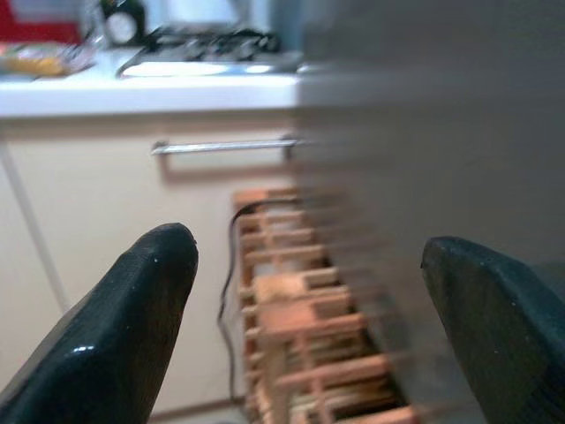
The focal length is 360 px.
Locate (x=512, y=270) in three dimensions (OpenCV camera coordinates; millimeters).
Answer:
(46, 11, 71)

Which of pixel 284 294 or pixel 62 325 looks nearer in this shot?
pixel 62 325

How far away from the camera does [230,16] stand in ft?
2.45

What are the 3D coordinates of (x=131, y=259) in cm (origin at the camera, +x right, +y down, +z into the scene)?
(-3.2, 0.9, 7.4)

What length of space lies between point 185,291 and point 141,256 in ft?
0.07

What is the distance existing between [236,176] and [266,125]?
0.09m

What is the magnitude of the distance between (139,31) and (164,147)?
49.7 centimetres

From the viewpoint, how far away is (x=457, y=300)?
0.08 m

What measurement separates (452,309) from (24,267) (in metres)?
0.64

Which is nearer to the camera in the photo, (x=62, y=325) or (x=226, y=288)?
(x=62, y=325)

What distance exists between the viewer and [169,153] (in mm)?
487

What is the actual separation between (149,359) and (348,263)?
0.30 m

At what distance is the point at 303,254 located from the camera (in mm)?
422

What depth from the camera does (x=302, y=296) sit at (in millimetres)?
350

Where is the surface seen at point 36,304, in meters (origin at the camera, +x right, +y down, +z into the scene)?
(-0.408, 0.146, 0.579)

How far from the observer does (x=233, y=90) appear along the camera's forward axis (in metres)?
0.47

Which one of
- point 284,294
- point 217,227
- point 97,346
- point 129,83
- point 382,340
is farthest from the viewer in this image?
point 217,227

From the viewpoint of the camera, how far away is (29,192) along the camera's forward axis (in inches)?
19.16

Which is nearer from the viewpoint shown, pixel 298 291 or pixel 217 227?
pixel 298 291

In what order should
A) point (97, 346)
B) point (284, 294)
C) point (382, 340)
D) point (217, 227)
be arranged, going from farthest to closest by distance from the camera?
point (217, 227) → point (284, 294) → point (382, 340) → point (97, 346)

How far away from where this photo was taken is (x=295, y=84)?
48.5 centimetres

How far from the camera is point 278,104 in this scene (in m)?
0.49

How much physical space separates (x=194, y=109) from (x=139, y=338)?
0.45 metres
